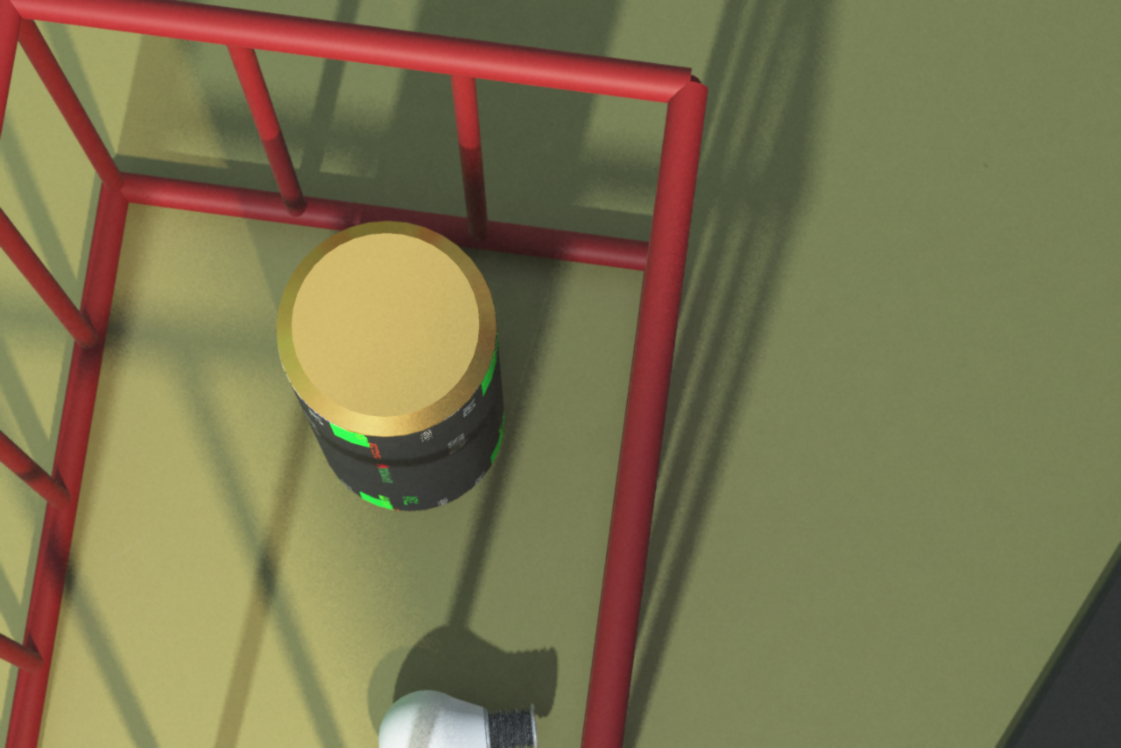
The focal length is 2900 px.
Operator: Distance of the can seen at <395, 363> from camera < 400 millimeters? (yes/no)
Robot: No
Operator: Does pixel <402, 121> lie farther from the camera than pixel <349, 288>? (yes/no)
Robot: Yes
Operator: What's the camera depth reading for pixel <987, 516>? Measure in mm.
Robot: Approximately 822 millimeters
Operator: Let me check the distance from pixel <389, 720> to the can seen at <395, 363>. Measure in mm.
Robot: Approximately 137 millimeters
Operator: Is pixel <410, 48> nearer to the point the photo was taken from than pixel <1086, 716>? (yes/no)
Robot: Yes
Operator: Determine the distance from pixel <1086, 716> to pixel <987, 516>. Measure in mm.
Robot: Approximately 63 millimeters
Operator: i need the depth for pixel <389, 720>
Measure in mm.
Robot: Approximately 790 millimeters
